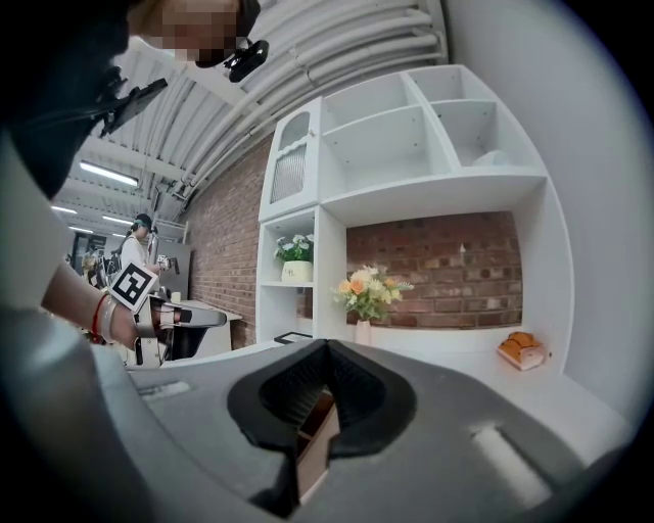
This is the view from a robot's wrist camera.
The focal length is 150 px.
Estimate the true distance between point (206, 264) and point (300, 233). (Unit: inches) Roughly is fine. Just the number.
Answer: 63
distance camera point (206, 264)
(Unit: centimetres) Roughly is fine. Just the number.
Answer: 156
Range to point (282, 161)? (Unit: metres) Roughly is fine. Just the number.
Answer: 0.60
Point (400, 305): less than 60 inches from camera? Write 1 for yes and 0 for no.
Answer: 1
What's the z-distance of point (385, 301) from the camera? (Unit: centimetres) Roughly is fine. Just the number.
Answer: 44
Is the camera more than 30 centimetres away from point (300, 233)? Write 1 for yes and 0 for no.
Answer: 1
